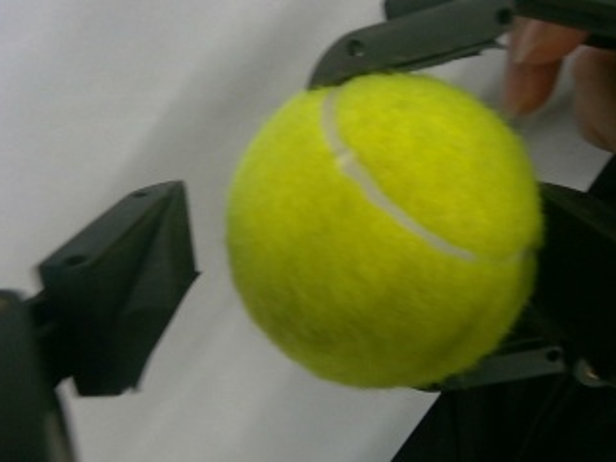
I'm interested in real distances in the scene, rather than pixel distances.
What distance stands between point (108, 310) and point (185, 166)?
0.330ft

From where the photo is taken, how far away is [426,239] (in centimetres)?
7.5

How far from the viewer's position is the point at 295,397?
195 mm

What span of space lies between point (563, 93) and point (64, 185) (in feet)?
0.708

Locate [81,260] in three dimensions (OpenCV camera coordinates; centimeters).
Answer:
(-3.9, 0.5, 7.5)

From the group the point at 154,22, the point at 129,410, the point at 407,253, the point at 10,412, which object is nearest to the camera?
the point at 10,412

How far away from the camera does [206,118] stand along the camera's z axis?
0.547 feet

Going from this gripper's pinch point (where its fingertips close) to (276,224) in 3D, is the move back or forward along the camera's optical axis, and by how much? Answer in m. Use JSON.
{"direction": "back", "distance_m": 0.024}

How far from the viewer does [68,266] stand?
0.073 metres

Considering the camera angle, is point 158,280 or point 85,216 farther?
point 85,216

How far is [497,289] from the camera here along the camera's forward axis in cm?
8.0

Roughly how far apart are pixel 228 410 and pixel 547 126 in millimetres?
197

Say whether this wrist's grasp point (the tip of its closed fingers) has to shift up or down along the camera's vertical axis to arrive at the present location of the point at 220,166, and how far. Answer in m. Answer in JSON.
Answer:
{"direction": "up", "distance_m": 0.021}

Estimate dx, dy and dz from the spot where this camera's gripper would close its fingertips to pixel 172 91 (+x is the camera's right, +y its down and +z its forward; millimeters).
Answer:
(-64, -49, 56)

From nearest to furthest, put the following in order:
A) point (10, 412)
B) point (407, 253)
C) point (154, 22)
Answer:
point (10, 412)
point (407, 253)
point (154, 22)

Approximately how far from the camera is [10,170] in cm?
16.1

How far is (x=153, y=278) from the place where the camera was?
90 millimetres

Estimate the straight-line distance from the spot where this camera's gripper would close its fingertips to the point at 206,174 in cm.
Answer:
8.5

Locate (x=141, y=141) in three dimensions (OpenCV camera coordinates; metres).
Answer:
(-0.064, -0.034, 0.165)

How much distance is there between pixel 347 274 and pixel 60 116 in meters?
0.138

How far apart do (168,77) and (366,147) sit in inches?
4.41

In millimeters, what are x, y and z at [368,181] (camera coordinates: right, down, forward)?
(12, -9, 79)

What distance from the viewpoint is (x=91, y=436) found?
186 millimetres

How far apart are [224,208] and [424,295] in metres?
0.115

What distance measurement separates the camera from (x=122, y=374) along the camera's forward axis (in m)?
0.080

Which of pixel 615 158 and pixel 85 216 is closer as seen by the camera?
pixel 85 216

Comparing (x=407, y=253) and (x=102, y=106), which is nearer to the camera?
(x=407, y=253)
